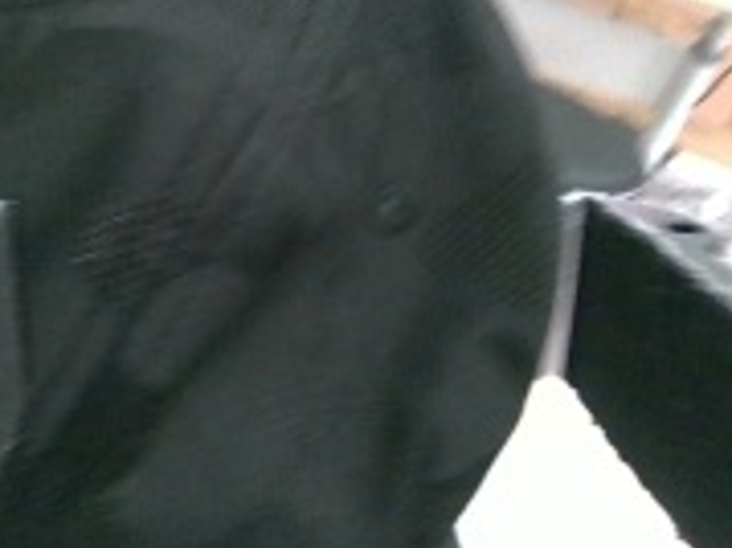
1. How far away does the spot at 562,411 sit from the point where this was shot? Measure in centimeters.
about 45.3 centimeters
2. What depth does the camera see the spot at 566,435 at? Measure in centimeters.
about 44.1 centimeters
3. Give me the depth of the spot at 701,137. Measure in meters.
about 2.661 meters
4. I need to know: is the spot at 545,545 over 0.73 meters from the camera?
no
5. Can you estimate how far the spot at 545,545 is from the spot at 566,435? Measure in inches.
about 2.7 inches
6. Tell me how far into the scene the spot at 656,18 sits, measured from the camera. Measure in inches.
about 84.2 inches
